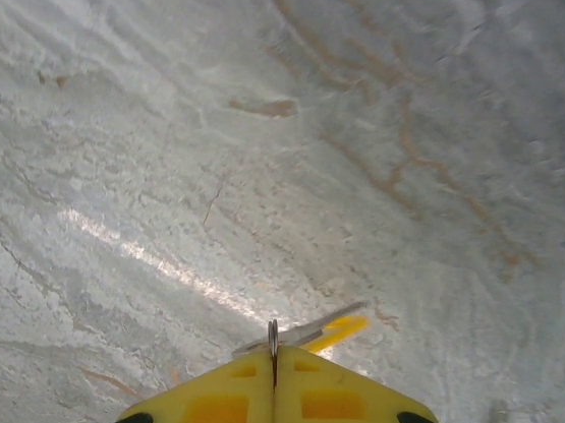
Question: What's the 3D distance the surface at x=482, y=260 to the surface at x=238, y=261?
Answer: 3.5 in

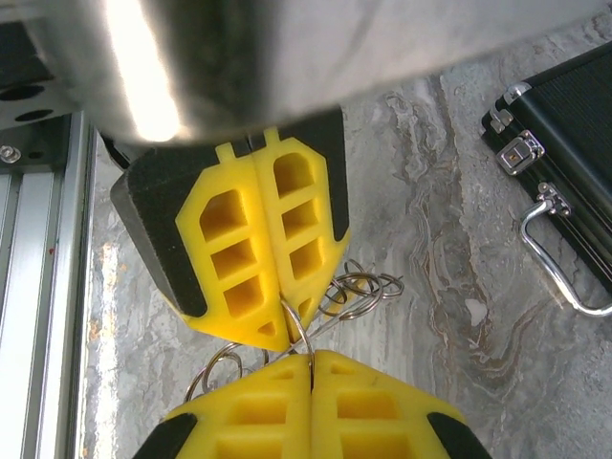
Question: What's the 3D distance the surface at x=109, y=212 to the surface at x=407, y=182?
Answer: 9.9 in

